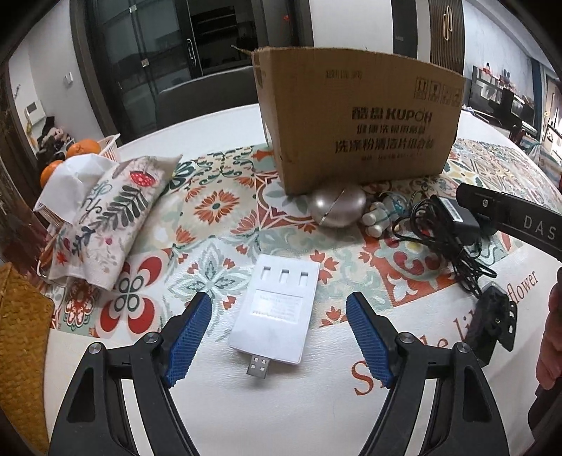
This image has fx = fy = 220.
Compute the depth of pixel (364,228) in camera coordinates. 19 cm.
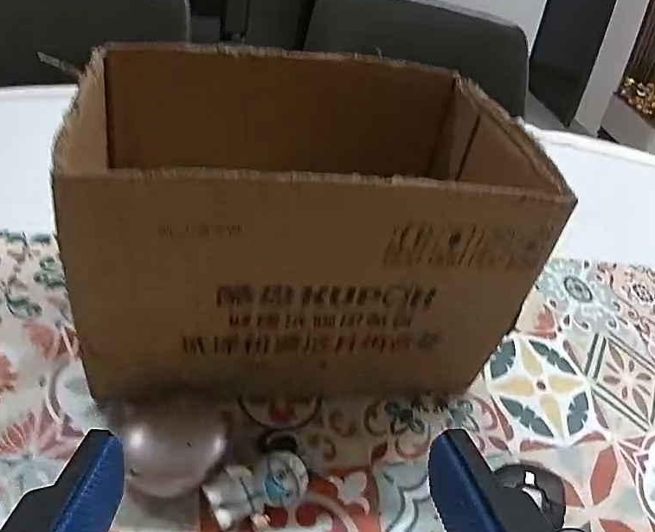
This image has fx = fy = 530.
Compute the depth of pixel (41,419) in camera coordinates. 25 cm.
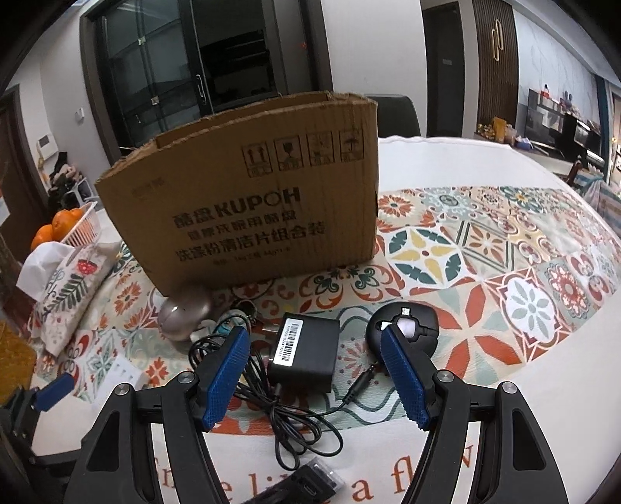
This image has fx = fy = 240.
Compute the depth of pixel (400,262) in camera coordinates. 23 cm.
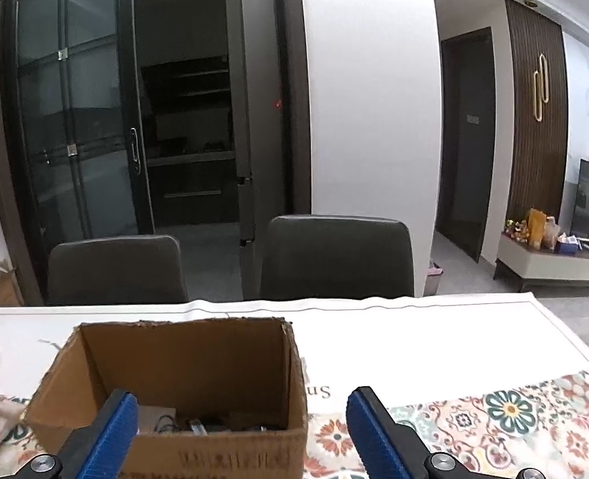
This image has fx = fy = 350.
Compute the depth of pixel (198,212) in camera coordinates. 337 cm.
